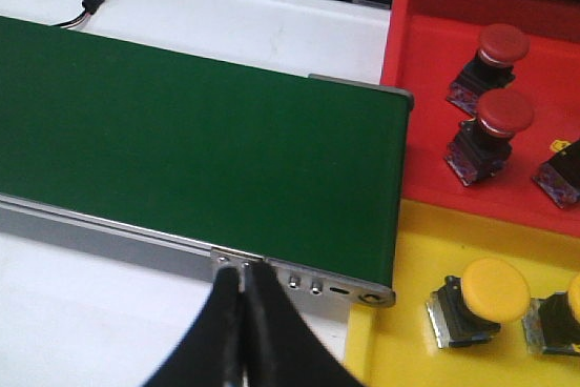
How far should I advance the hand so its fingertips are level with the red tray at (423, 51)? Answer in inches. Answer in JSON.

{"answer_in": 16.0}

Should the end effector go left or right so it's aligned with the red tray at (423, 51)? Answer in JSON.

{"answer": "right"}

